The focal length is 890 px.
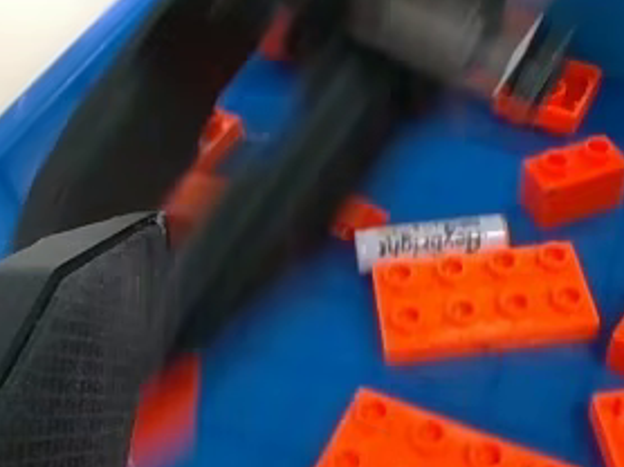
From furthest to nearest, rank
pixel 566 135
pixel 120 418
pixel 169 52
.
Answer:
pixel 566 135 > pixel 169 52 > pixel 120 418

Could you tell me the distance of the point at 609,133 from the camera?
0.946 feet

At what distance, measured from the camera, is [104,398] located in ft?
0.277

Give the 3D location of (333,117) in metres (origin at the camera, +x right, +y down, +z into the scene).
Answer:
(0.004, -0.019, 0.143)

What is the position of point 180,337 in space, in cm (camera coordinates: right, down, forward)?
(-2.0, 1.6, 13.7)

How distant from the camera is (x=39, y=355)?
72mm

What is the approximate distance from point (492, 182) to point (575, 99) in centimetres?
4.7

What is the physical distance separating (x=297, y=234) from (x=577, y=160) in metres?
0.147

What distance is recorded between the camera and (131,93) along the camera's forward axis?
0.516 feet

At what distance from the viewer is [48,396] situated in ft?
0.239

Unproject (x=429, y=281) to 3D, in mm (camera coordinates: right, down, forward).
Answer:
(33, 14, 242)

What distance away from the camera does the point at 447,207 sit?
27.2 cm

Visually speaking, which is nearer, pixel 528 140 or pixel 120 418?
pixel 120 418

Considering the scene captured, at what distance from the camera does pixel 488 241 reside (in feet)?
0.815

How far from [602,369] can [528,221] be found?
0.183ft

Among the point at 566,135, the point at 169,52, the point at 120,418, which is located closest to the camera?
the point at 120,418

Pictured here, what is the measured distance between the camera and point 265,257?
14.2 centimetres

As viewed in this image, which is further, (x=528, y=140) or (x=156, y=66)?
(x=528, y=140)

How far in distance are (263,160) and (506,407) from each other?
0.371 ft

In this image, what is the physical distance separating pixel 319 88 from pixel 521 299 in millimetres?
116

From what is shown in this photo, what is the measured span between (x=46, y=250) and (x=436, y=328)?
0.159 metres

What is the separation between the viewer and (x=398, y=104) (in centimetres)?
14.7
